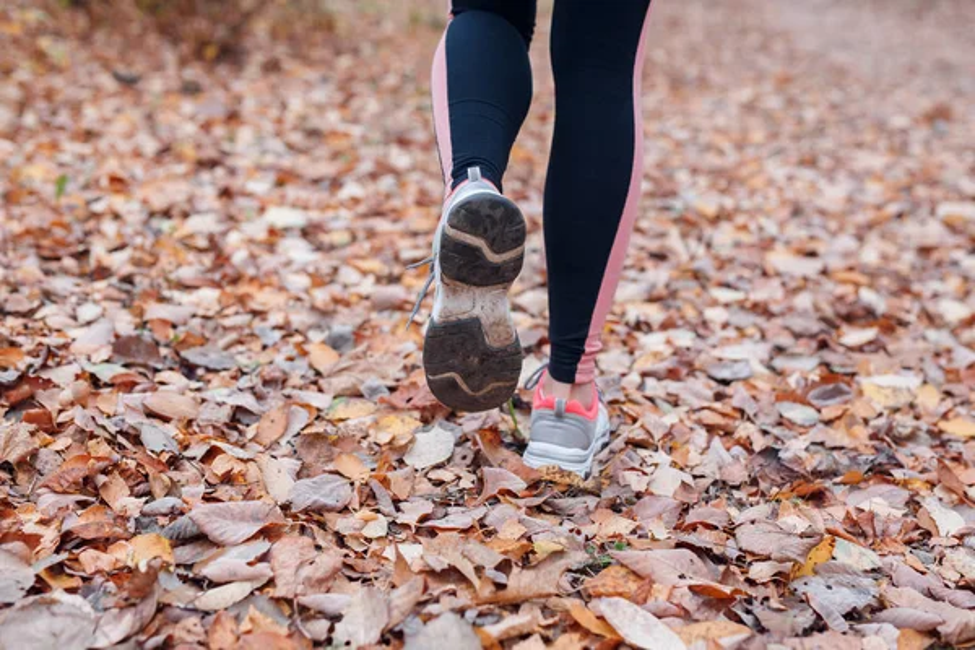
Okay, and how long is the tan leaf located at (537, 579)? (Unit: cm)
Best guess, 10 cm.
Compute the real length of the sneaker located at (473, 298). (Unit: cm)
About 23 cm, I think.
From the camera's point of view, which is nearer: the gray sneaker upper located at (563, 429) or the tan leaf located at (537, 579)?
That's the tan leaf.
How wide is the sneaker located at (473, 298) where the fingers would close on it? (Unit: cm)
That'd be about 8 cm.
